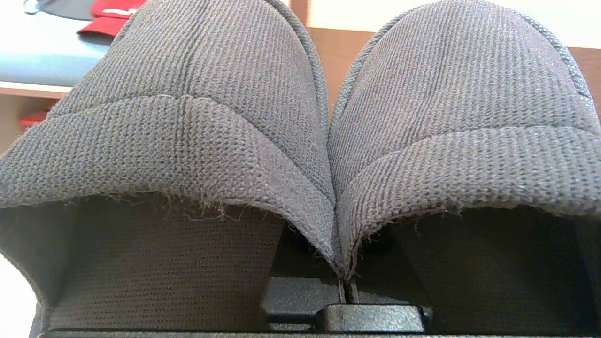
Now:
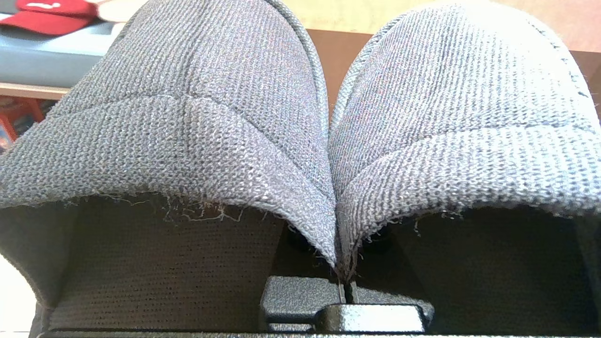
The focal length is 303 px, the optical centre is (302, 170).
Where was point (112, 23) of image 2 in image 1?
hidden
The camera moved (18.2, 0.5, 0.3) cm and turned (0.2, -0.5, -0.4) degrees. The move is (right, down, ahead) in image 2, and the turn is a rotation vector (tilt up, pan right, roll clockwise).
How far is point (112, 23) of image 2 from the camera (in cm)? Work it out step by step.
In image 1: hidden, so can't triangulate
Depth by eye: about 65.7 cm
